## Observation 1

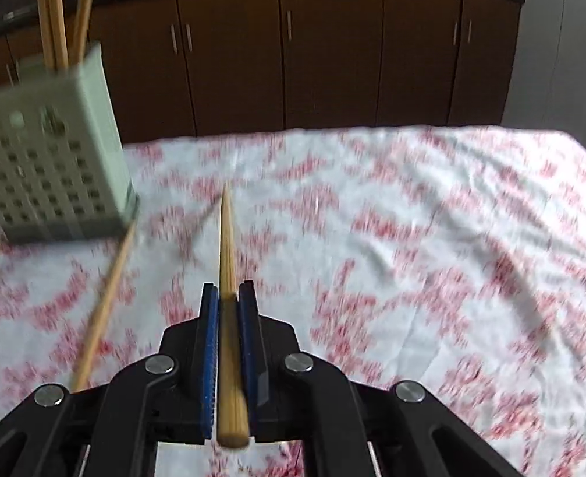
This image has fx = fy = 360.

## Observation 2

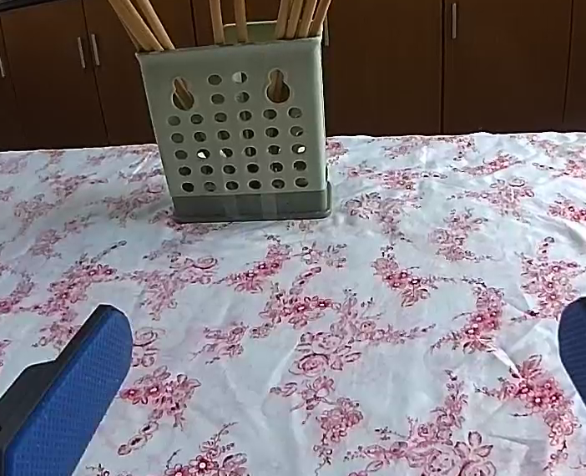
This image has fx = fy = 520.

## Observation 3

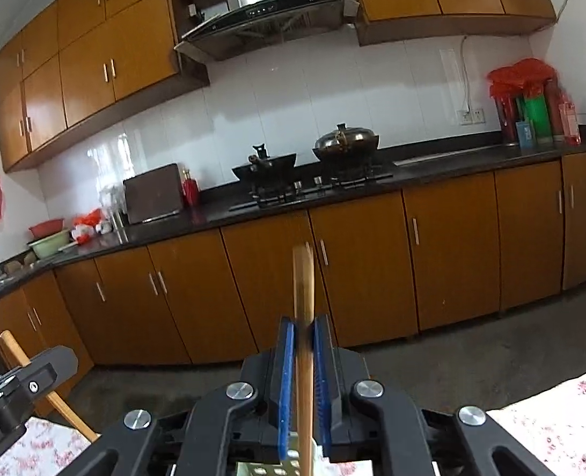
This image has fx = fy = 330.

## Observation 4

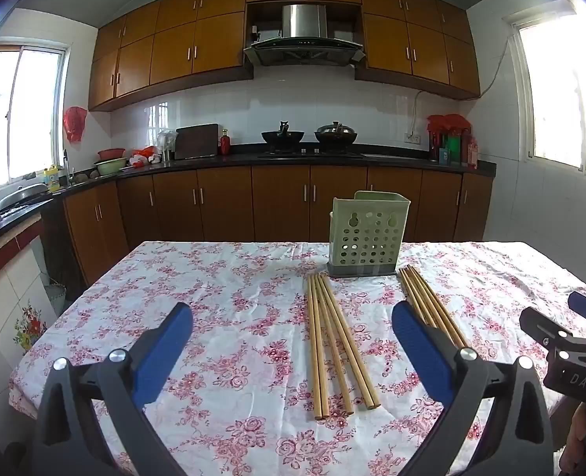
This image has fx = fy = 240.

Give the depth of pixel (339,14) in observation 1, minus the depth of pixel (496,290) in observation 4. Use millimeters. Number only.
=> 836
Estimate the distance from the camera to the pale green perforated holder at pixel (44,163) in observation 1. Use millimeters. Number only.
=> 205
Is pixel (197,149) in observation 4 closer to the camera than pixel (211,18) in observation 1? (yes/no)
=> No
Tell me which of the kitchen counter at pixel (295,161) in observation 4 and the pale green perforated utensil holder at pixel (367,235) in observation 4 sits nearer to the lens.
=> pale green perforated utensil holder
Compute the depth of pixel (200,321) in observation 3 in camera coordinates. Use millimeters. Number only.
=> 1502
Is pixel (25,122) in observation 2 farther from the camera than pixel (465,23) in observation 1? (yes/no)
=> Yes
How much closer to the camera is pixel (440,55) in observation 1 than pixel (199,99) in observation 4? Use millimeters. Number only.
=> 481
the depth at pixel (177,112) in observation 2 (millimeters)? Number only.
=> 361
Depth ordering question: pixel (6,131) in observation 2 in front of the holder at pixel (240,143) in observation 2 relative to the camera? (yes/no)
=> No
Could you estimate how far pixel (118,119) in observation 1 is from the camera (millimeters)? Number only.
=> 1318
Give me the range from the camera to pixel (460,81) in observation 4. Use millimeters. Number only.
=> 1336
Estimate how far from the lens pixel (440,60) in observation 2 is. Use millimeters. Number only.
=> 1430
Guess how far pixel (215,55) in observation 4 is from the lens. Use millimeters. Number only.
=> 1348
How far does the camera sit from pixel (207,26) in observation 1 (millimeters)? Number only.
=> 1133
